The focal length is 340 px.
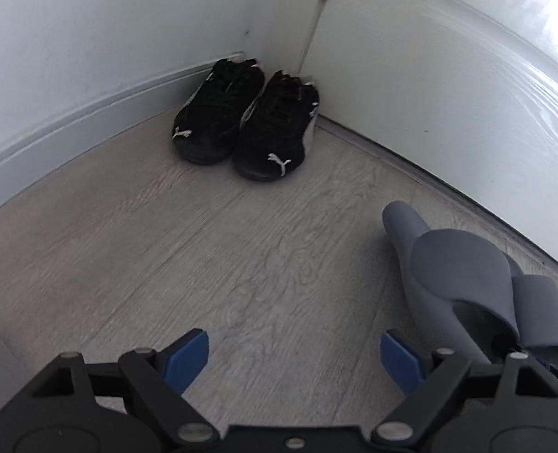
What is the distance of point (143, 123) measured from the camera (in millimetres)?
426

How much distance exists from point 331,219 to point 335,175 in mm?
97

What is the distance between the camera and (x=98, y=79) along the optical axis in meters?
0.327

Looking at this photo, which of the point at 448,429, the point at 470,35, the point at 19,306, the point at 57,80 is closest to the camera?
the point at 448,429

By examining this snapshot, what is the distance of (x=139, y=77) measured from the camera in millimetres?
387

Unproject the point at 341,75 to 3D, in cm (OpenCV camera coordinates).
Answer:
(9.9, -25.3, 52.1)

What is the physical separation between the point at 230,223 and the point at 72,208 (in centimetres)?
16.7

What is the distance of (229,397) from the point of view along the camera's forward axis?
22.6cm

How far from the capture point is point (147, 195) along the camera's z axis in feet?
1.123

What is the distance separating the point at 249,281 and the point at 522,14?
531 millimetres

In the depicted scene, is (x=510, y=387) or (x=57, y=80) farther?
(x=57, y=80)

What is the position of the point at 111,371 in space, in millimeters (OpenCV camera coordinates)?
(-49, 41, 83)

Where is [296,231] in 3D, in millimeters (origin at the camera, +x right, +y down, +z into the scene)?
(19, 6, 366)

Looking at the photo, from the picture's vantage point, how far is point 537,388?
0.214 ft

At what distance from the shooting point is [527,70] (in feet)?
1.227

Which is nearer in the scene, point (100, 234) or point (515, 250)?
point (100, 234)

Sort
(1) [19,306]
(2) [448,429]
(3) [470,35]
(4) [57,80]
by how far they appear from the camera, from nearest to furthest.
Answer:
(2) [448,429] → (1) [19,306] → (4) [57,80] → (3) [470,35]

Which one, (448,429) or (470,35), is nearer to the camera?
(448,429)

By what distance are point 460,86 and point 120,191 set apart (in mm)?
491

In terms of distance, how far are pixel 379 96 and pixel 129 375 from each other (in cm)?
54.3

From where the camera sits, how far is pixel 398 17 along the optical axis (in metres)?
0.427

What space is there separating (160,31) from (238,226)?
27.6 cm

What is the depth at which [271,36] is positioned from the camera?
1.740ft
